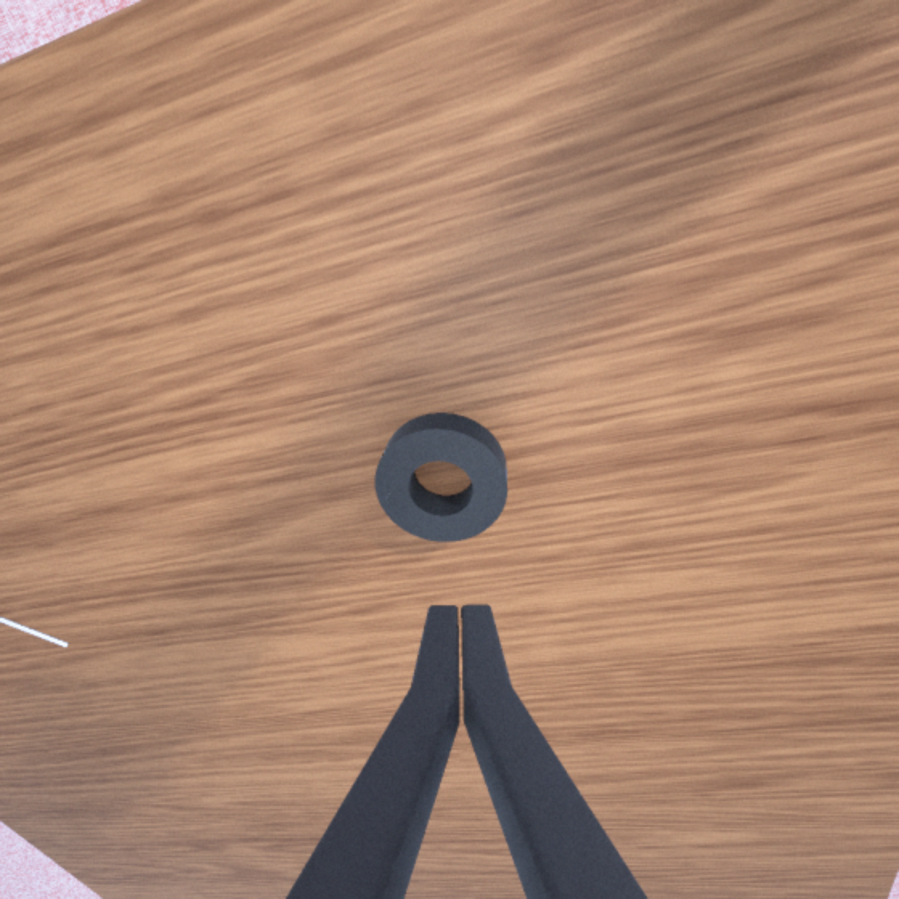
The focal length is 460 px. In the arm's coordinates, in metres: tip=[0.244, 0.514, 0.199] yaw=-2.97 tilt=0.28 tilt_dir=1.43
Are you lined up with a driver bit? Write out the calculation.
Driver bit: at (34, 631)
Spot straight below the gripper: (476, 440)
Error right in the image ≈ -0.326 m
Error up in the image ≈ -0.174 m
Image right, in the arm's axes = (cos(yaw), sin(yaw)) = (cos(-2.97), sin(-2.97)) = (-0.985, -0.171)
Image up, in the arm's axes = (-sin(yaw), cos(yaw)) = (0.171, -0.985)
Move = error right × image right + error up × image up = -0.326 × (-0.985, -0.171) + (-0.174) × (0.171, -0.985) = (0.291, 0.227) m
New position = tip + move = (0.244, 0.514) + (0.291, 0.227) = (0.535, 0.741) m
Length of the move = √(0.291² + 0.227²) = 0.369 m
Lined up (within 0.02 m)? 0.369 ≥ 0.02, so no
